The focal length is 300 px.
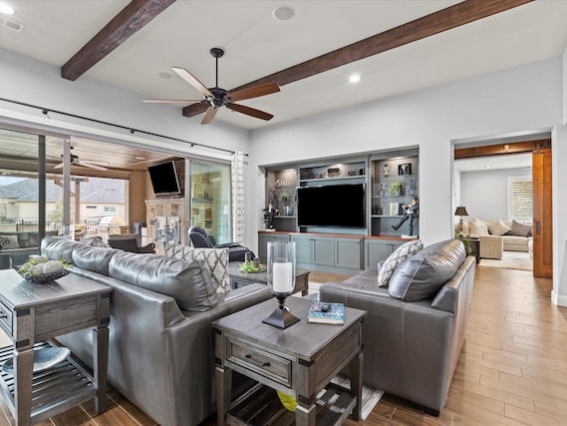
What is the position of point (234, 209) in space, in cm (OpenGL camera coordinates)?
(-109, 9, -673)

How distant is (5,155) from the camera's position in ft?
12.8

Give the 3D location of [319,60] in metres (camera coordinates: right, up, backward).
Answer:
(0.45, 1.94, -3.88)

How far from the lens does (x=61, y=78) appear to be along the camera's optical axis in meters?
4.11

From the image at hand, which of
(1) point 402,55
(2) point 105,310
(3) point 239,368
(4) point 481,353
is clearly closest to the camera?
(3) point 239,368

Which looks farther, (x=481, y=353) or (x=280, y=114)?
(x=280, y=114)

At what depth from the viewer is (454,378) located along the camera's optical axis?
2.27 metres

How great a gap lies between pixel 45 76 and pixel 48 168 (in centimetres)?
121

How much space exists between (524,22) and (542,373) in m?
3.39

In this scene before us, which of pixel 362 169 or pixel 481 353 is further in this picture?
pixel 362 169

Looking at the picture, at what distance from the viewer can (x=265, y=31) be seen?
3333mm

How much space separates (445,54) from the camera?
3859 mm

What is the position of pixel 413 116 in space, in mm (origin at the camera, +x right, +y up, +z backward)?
(2132, 1594, -5038)

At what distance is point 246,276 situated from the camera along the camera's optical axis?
3295 millimetres

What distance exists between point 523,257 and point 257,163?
703 centimetres

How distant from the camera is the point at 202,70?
4.21 m

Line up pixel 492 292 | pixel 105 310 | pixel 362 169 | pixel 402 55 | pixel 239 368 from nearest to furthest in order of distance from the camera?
pixel 239 368 < pixel 105 310 < pixel 402 55 < pixel 492 292 < pixel 362 169

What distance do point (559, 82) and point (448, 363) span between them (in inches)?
165

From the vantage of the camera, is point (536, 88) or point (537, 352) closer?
point (537, 352)

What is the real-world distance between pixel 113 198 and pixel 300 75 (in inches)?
390

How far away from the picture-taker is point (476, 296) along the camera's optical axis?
4.41 m

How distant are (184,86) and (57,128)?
1.88 meters

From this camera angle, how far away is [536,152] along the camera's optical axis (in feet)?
17.7
